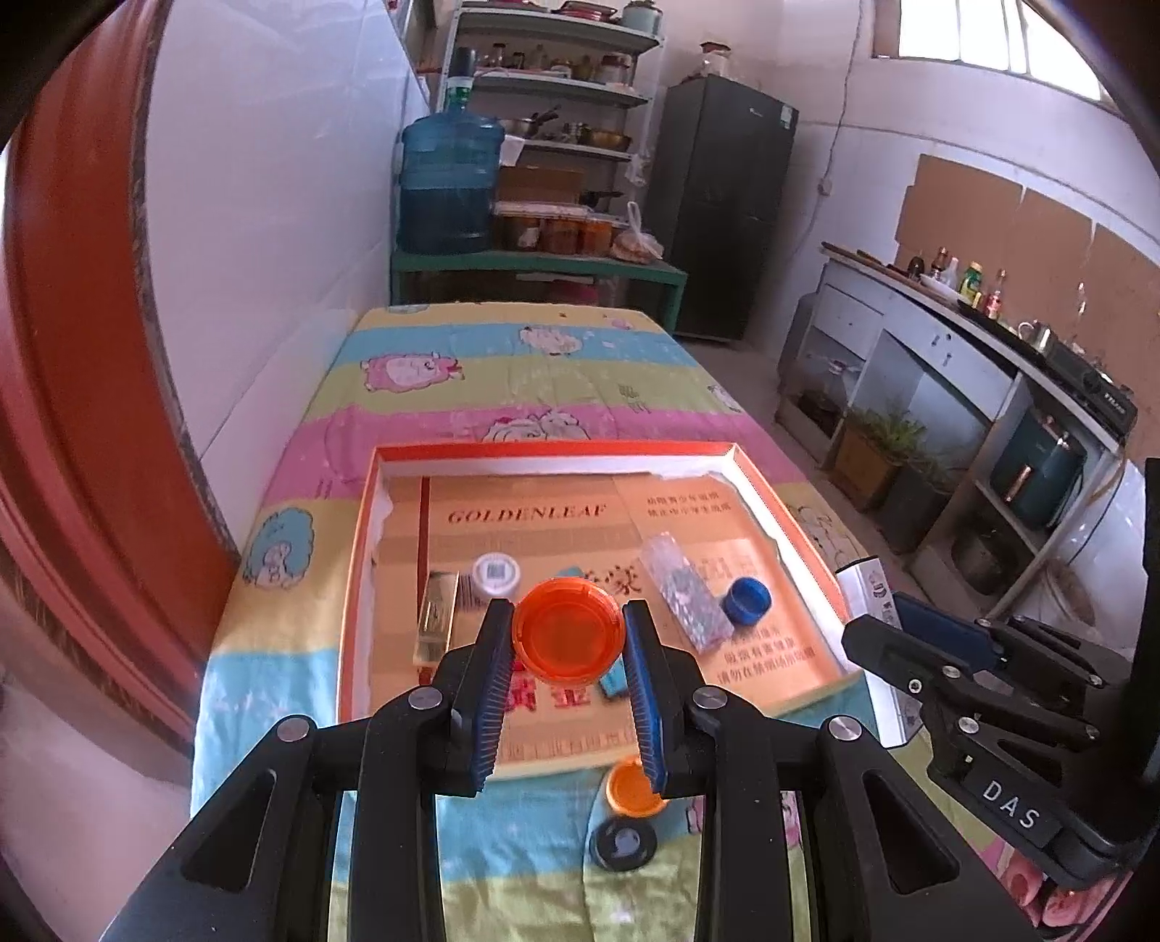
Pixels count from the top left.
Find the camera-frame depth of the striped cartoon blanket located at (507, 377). Around 48.3 centimeters.
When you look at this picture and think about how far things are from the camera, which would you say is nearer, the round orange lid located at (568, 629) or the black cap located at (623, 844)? The round orange lid.
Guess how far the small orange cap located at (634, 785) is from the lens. Around 18.0 centimeters.
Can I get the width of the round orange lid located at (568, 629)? Around 3.0 centimeters.
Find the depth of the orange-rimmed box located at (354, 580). Around 22.0 centimeters.
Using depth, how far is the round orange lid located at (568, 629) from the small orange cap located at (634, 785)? Around 12.3 centimeters.
